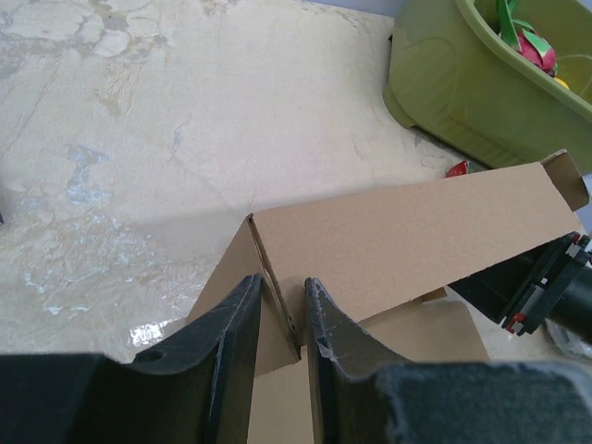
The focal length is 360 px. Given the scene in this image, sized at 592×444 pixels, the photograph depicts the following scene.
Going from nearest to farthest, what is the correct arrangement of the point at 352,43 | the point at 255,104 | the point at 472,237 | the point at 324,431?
1. the point at 324,431
2. the point at 472,237
3. the point at 255,104
4. the point at 352,43

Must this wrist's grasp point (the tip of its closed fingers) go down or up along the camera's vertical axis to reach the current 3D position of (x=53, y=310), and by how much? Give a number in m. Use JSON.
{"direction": "down", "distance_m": 0.038}

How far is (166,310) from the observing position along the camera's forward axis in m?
0.29

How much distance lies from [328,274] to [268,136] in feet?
0.92

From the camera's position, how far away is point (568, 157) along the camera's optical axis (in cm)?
29.7

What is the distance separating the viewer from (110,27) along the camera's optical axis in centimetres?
37.1

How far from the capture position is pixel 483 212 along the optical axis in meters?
0.22

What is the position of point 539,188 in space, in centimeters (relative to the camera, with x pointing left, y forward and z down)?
(-17.5, 26.2, -2.7)

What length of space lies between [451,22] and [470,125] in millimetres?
135

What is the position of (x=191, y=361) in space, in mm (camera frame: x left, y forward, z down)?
(21, 68, 26)

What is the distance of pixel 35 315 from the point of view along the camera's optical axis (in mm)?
255

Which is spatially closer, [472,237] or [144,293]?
[472,237]

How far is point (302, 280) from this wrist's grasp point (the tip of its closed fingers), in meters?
0.01

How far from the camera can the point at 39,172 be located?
0.953ft

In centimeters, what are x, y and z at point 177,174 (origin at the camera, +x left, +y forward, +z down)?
(11.9, 34.2, -4.8)

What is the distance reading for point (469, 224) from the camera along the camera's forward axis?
211 millimetres

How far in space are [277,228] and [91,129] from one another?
0.844 ft

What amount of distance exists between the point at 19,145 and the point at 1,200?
0.05 meters

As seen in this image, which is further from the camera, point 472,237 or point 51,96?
point 51,96

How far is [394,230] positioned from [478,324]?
0.33 metres

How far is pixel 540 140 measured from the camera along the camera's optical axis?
474mm

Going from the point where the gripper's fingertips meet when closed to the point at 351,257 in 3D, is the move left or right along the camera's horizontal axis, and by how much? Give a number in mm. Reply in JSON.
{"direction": "right", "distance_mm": 31}

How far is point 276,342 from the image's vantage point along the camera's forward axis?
15.4 centimetres

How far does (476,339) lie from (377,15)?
0.53 meters

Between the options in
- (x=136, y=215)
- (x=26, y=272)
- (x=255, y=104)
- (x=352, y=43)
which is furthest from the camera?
(x=352, y=43)

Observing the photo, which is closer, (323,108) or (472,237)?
(472,237)

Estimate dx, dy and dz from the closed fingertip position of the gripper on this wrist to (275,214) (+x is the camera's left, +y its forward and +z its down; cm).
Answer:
(0.4, 1.5, -2.9)
